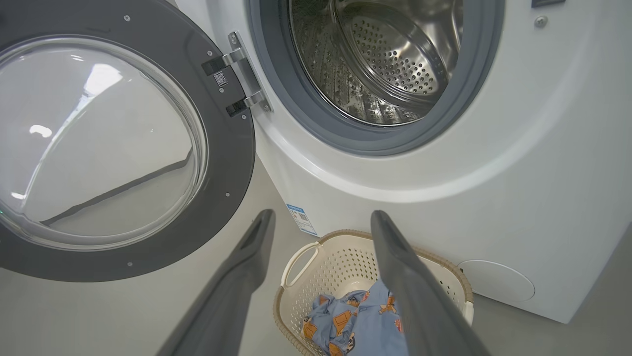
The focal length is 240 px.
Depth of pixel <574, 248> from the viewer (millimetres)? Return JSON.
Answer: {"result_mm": 257}
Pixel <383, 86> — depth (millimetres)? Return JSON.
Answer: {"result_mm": 604}
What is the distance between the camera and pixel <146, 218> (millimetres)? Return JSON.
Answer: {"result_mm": 417}
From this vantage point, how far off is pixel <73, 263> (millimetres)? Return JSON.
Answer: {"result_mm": 364}
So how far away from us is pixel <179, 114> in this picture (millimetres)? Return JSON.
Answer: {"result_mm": 377}
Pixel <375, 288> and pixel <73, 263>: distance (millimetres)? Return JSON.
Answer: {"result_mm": 480}
